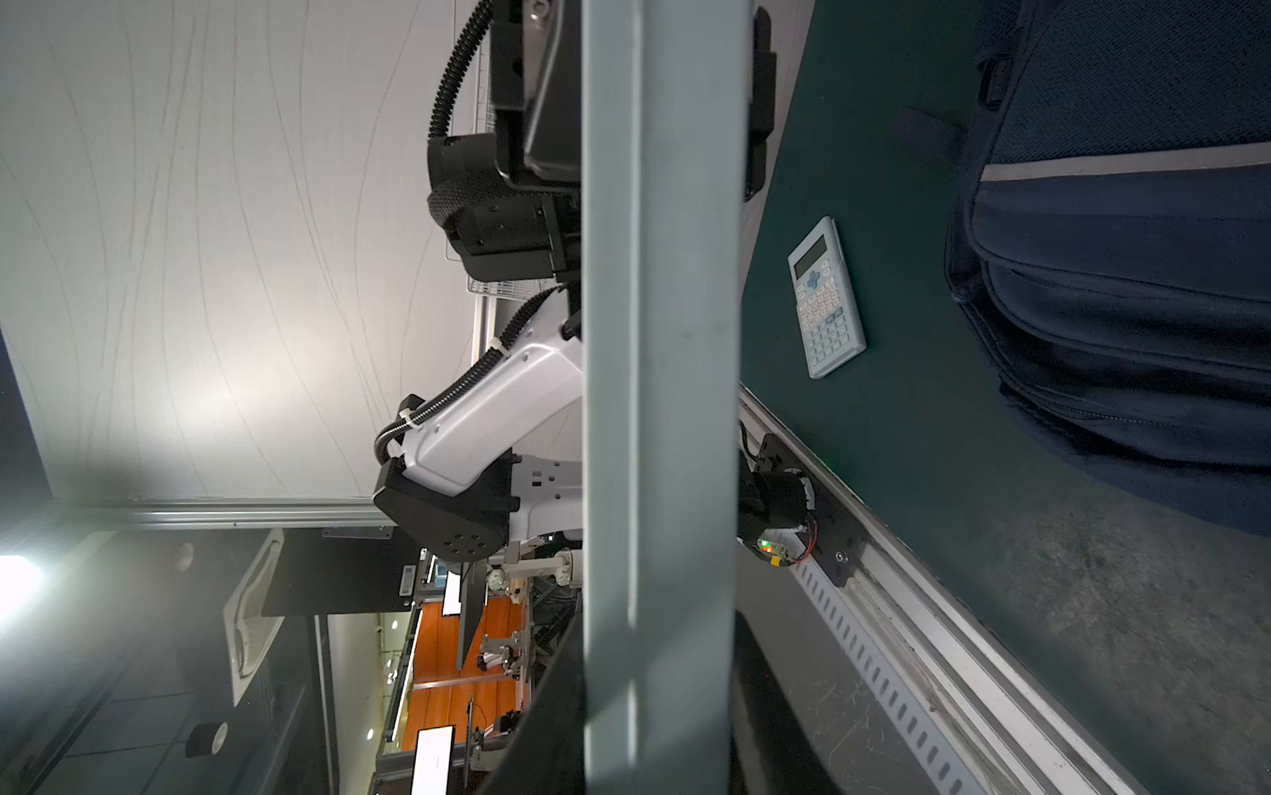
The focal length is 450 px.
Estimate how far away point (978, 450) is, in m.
0.353
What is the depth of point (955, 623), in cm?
35.7
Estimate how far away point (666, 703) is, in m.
0.073
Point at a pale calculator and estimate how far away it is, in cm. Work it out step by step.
Pixel: (825, 303)
Endpoints: (811, 229), (839, 367)
Span in the image = sqrt((839 - 811)^2 + (367 - 229)^2) = 141 px
True span ≈ 17.1 cm
Depth = focal length * true span / span in the image = 450 * 17.1 / 141 = 54.6 cm
